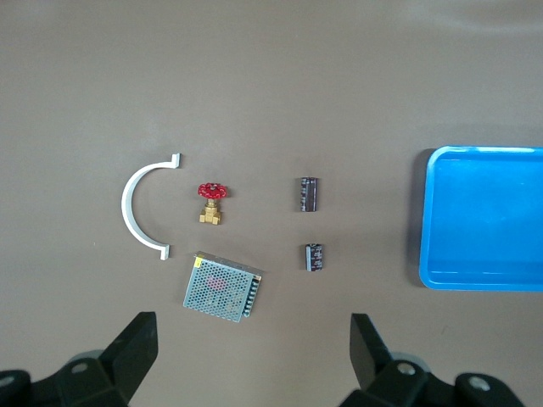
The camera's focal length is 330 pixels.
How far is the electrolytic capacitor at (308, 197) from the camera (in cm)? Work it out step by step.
Actual span ≈ 6.1 cm
Opposite edges: (308, 211), (309, 177)
Span in the image = sqrt((309 - 308)^2 + (211 - 177)^2) = 34 px
Distance from the camera = focal length * actual span / span in the image = 330 * 6.1 / 34 = 59.2 cm
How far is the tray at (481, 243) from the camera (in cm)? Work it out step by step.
Actual span ≈ 26.1 cm
Opposite edges: (480, 289), (483, 147)
Span in the image = sqrt((483 - 480)^2 + (289 - 147)^2) = 142 px
Distance from the camera = focal length * actual span / span in the image = 330 * 26.1 / 142 = 60.7 cm
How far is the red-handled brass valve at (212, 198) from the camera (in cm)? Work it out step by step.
Actual span ≈ 7.3 cm
Opposite edges: (212, 183), (212, 223)
Span in the image = 223 - 183 = 40 px
Distance from the camera = focal length * actual span / span in the image = 330 * 7.3 / 40 = 60.2 cm
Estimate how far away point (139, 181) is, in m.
0.618
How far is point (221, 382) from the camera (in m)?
0.664
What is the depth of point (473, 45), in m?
0.586
